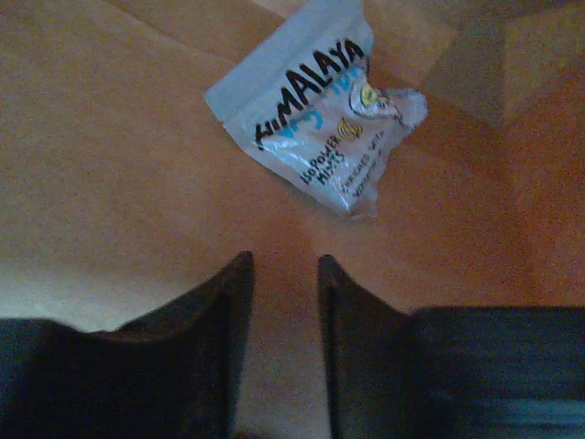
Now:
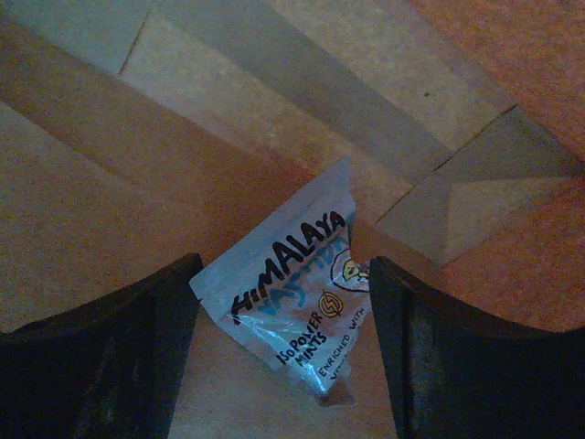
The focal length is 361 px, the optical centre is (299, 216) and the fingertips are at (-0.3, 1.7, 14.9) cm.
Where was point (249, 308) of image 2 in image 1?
[270, 134]
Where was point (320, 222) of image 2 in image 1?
[335, 51]
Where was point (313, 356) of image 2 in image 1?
[333, 173]
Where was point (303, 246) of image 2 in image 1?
[320, 77]
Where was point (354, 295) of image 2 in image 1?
[374, 121]
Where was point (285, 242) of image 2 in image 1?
[299, 72]
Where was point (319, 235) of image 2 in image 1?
[335, 65]
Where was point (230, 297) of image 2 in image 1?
[252, 124]
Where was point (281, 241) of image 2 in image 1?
[294, 70]
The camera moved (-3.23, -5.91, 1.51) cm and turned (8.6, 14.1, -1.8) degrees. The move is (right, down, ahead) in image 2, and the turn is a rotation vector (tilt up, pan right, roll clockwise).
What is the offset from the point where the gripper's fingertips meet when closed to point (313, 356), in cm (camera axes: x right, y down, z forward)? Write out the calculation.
In image 1: (333, 173)
Lens distortion: small
Without the rotation = (333, 173) rotated by (-8.6, -14.1, 1.8) degrees = (244, 227)
Disparity in y = 227 − 356 = -129 px
Pixels from centre = 227 − 216 = 11 px
Depth = (focal length × move down − pixels from centre × move ahead) / disparity = (361 × (-5.91) − 11 × 1.51) / (-129) = (-2133.51 − 16.61) / (-129) = -2150.12 / (-129) = 16.7 cm
Right of the camera = (x − centre x) × depth / focal length = (313 − 299) × 16.7 / 361 = 0.6 cm
Down from the camera = (y − centre y) × depth / focal length = (356 − 216) × 16.7 / 361 = 6.5 cm
From the fingertips = (right, down, depth) − fingertips = (0.6, 6.5, 16.7) − (-0.3, 1.7, 14.9) = (0.9, 4.8, 1.8) cm
Between the fingers? no
